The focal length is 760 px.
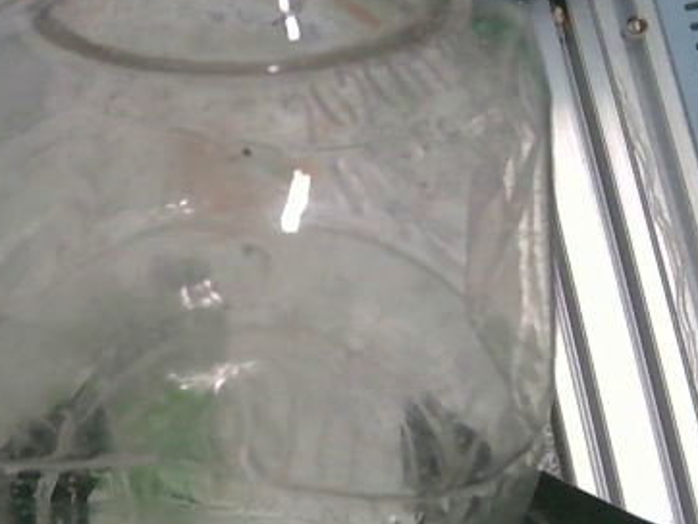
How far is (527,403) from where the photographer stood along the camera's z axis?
14.08 inches

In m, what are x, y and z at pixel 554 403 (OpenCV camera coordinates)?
(0.095, 0.067, 0.365)

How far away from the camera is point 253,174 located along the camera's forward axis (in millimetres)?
385

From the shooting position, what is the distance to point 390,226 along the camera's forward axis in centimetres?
36.7

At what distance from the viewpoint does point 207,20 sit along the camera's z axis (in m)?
0.41

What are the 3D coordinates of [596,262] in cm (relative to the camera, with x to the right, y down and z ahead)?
(11.7, 0.1, 38.0)

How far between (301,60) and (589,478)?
25.0 cm

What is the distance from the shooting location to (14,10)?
1.422 feet

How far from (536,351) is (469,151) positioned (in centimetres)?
10.1

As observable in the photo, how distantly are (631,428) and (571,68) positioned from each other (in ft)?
0.59

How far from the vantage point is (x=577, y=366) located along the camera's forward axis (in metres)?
0.37

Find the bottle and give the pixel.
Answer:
[220, 334]

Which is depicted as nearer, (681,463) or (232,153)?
(681,463)

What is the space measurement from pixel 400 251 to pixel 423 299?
0.083ft

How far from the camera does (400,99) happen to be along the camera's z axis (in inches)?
15.22

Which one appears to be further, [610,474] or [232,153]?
[232,153]

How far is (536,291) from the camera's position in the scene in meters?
0.37

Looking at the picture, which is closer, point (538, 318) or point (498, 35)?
point (538, 318)
